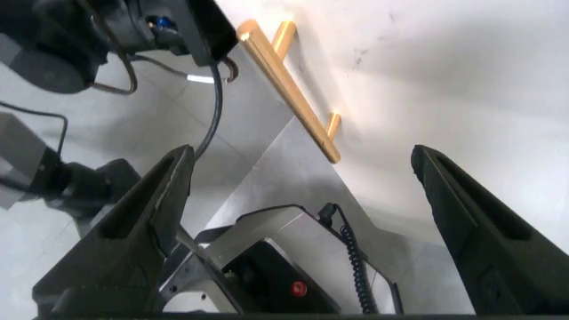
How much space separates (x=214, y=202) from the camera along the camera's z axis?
920 mm

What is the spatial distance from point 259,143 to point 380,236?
444 mm

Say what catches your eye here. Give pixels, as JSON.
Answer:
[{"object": "handle", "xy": [289, 89]}]

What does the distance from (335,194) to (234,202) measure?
0.34 m

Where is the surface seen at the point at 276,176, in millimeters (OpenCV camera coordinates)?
(-24, 55, 931)

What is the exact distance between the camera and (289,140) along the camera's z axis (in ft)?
3.16

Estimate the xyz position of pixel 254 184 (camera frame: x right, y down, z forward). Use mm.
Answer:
(-97, 82, 953)

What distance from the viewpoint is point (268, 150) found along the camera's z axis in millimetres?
964

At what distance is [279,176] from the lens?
92.6cm

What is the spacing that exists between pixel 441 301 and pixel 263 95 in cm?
67.2

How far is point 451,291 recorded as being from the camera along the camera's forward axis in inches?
25.04

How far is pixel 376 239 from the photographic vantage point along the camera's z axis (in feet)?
2.44

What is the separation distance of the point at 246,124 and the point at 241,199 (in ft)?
0.83

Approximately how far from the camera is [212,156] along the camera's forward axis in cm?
83.1

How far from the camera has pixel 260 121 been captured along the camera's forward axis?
882 mm
